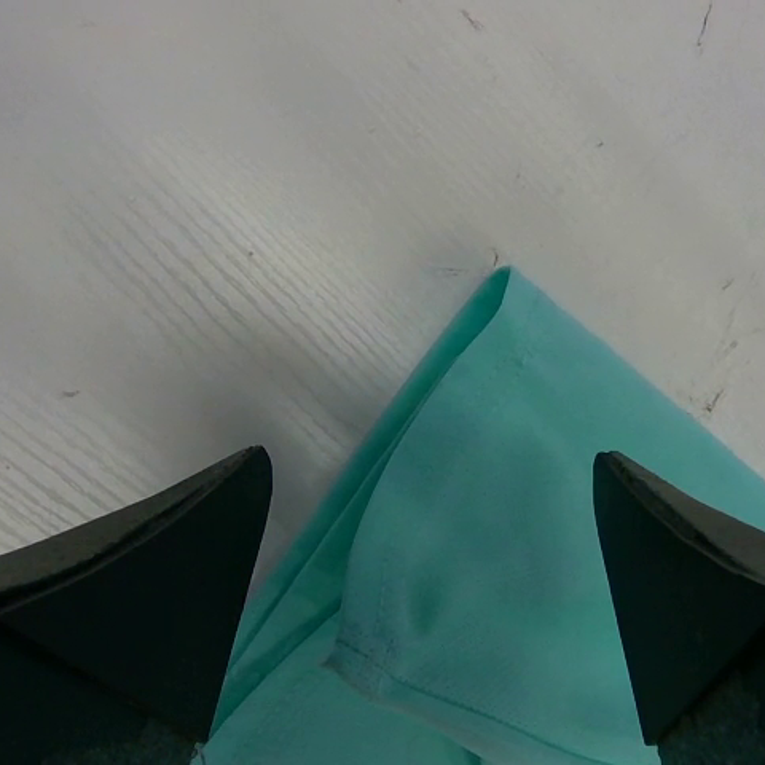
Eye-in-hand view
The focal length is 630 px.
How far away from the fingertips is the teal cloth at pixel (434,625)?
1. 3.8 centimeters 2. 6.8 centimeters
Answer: 2
